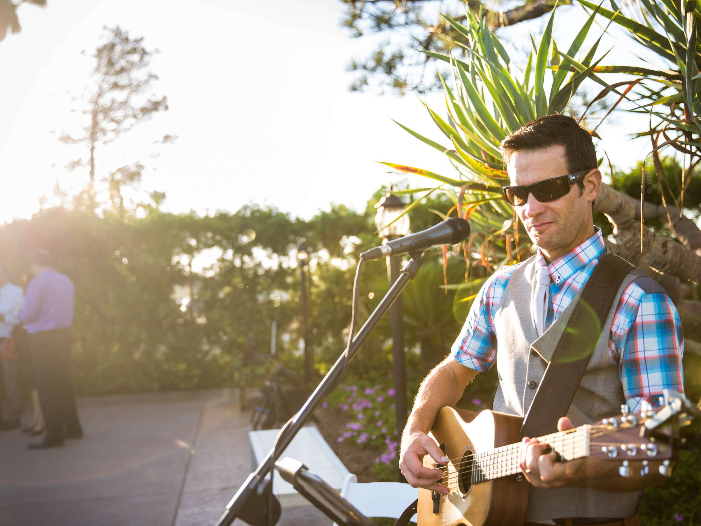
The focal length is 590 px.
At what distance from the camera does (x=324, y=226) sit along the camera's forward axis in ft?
33.1

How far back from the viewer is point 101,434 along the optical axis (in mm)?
6540

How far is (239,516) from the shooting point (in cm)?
163

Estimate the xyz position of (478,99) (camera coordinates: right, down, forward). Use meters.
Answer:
(0.60, -0.77, 2.75)

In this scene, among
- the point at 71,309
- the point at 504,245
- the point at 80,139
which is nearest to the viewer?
the point at 504,245

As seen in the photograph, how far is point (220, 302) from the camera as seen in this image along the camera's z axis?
389 inches

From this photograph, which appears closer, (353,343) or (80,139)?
(353,343)

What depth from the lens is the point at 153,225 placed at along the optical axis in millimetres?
9842

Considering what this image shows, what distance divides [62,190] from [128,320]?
8307mm

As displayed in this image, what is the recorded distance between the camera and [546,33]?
258cm

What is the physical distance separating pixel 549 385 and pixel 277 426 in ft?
17.5

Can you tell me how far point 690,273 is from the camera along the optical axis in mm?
2620

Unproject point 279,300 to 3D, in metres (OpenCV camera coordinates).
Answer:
(-1.23, 0.65, 10.05)

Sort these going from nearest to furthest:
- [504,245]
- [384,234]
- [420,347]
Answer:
[504,245]
[384,234]
[420,347]

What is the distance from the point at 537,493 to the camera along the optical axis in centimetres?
161

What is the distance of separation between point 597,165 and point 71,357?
20.7ft

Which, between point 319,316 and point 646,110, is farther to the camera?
point 319,316

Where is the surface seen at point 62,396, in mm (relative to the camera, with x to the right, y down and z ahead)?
(-2948, 1368, 5980)

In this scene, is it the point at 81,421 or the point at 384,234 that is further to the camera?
the point at 81,421

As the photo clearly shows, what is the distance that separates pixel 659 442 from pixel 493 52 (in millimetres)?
2135

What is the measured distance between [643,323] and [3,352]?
23.5 feet

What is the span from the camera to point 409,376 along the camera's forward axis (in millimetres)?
8059

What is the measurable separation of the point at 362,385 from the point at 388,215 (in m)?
4.48
